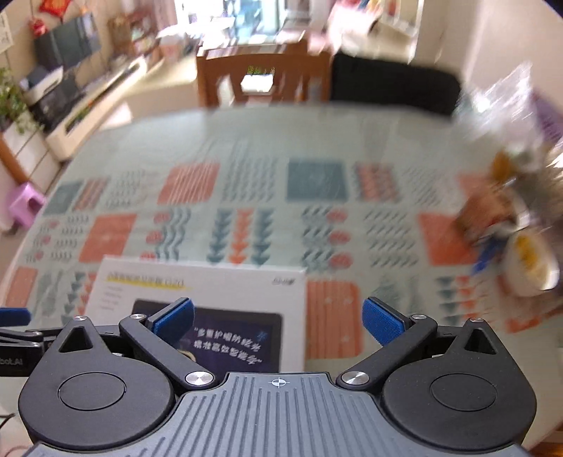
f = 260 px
Q: Of the spot at pixel [255, 296] and the spot at pixel [109, 111], which is a longer way from the camera?
A: the spot at pixel [109, 111]
Q: depth of the spot at pixel [357, 24]
A rough figure will do. Don't use digits.
A: one hundred forty-nine centimetres
Q: Which is further into the scene, the spot at pixel [327, 126] or the spot at pixel [312, 206]?
A: the spot at pixel [327, 126]
